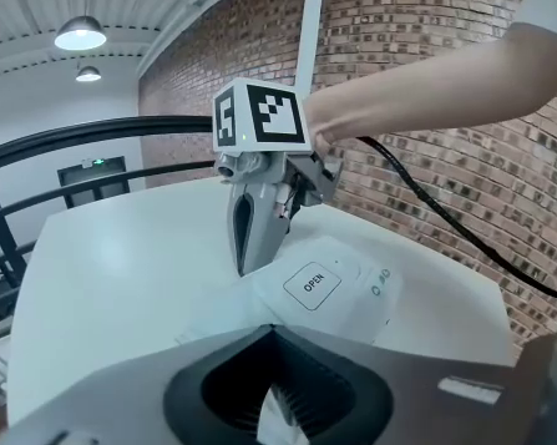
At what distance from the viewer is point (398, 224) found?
941mm

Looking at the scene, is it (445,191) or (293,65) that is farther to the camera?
(293,65)

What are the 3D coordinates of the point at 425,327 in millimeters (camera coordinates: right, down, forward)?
(171, 118, 167)

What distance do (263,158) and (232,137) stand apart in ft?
0.102

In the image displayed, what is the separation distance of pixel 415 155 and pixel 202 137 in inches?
84.52

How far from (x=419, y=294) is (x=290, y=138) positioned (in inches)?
10.03

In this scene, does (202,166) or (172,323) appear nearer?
(172,323)

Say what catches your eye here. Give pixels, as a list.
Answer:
- white flap marked OPEN (313, 284)

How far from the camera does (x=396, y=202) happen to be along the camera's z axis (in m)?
0.917

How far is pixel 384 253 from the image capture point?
30.2cm

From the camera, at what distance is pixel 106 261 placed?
0.206m

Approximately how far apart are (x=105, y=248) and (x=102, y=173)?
6488 mm

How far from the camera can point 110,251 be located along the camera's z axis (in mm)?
226

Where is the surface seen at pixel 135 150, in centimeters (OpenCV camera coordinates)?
(-422.5, -222.5, 462.9)

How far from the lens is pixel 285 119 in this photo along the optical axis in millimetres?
145

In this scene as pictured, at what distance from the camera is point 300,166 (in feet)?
0.520

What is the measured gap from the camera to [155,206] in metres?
0.381

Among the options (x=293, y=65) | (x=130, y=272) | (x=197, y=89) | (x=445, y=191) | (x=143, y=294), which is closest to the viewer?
(x=143, y=294)
